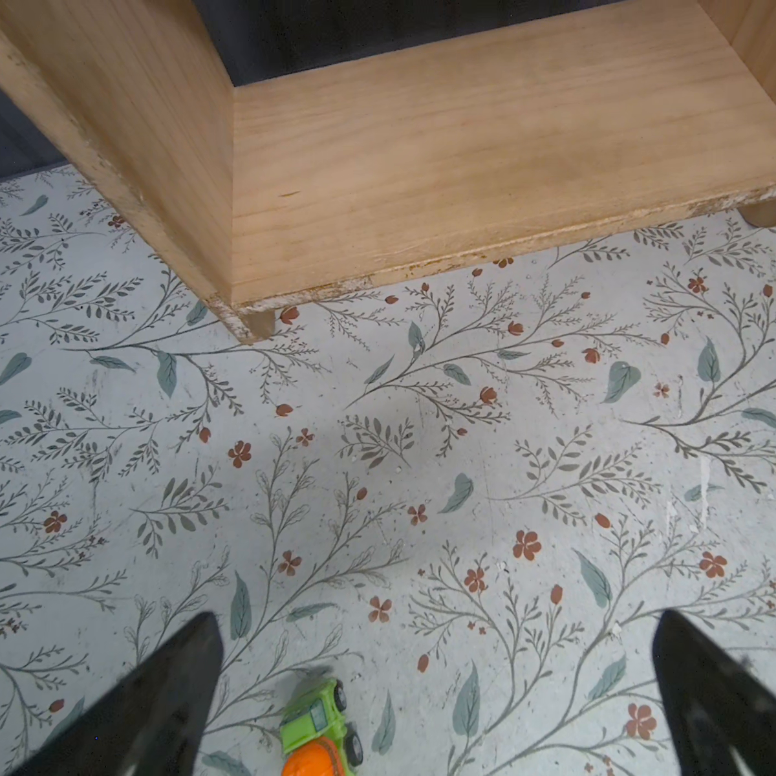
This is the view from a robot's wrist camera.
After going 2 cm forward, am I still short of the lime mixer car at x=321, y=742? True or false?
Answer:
True.
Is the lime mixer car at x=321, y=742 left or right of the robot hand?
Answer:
Left.
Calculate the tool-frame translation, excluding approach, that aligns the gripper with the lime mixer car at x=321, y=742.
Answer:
Left by 5.4 cm, down by 14.7 cm.
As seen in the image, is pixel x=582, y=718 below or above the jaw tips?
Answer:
Below.
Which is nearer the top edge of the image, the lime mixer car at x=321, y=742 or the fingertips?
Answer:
The fingertips.
